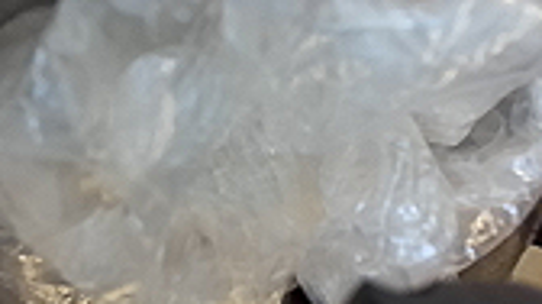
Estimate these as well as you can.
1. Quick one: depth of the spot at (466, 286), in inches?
2.4 in
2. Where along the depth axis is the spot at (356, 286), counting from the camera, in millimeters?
129 mm
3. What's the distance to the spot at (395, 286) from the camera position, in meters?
0.123 m
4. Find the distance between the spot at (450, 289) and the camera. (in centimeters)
6.1 cm
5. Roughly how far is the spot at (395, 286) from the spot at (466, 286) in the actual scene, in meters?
0.070 m
